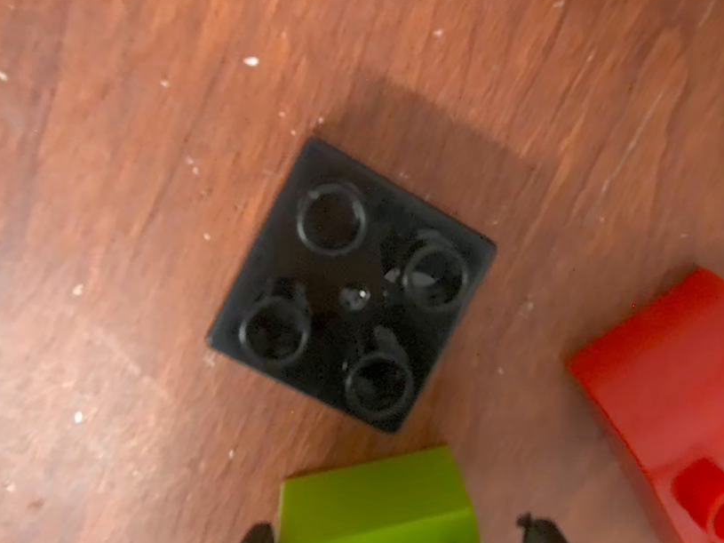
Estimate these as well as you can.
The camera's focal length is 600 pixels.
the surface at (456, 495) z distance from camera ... 9.8 centimetres
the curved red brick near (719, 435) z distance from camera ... 10.0 centimetres
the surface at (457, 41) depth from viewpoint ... 9.7 centimetres
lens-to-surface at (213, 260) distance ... 10.3 centimetres
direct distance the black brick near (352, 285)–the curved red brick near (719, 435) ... 6.8 centimetres
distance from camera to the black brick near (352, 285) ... 8.6 centimetres
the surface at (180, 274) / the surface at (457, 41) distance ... 5.9 centimetres
